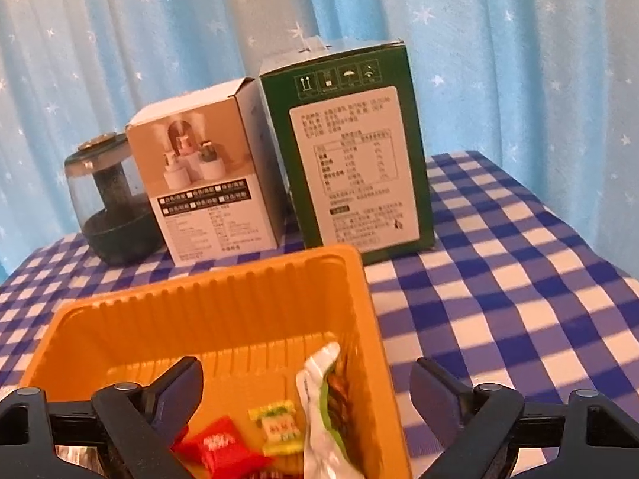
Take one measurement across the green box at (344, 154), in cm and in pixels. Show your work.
True span ≈ 12.5 cm
Opposite edges: (284, 166), (421, 141)
Span in the image = √((421 − 284)² + (166 − 141)²) = 139 px
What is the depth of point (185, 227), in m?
0.508
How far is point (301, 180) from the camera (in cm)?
39.1
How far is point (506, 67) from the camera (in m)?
0.620
